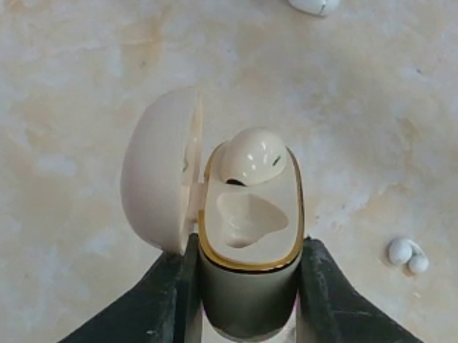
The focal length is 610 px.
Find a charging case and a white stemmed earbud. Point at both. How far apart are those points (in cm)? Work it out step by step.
Charging case: pixel (243, 219), depth ≈ 12.7 cm
White stemmed earbud: pixel (256, 156), depth ≈ 13.6 cm
Offset across the image ≈ 1.4 cm
Depth offset = 13.6 - 12.7 = 0.9 cm
Total distance = √(offset across the image² + depth offset²) = √(1.4² + 0.9²) = 1.7 cm
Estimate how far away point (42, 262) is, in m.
0.349
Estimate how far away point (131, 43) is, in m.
0.427
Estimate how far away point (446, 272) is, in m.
0.418
